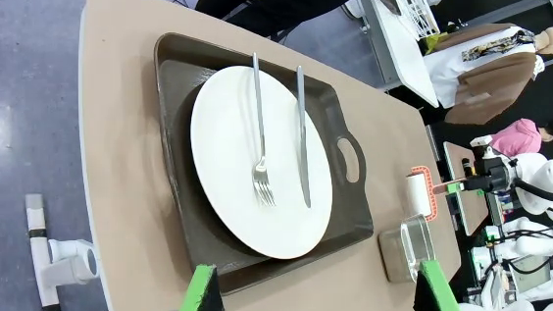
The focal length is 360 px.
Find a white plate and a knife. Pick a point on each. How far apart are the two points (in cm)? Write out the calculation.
White plate: at (286, 231), depth: about 44.0 cm
Knife: at (299, 70), depth: about 53.9 cm
Difference across the image: about 23.3 cm
Depth difference = 53.9 - 44.0 = 9.9 cm
Total distance = sqrt(difference across the image^2 + depth difference^2) = sqrt(23.3^2 + 9.9^2) = 25.3 cm
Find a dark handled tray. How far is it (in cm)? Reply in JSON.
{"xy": [186, 60], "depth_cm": 39.7}
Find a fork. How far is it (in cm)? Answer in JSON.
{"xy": [260, 173], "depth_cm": 43.4}
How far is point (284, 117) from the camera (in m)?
0.507
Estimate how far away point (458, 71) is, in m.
1.954
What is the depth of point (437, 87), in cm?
206.7
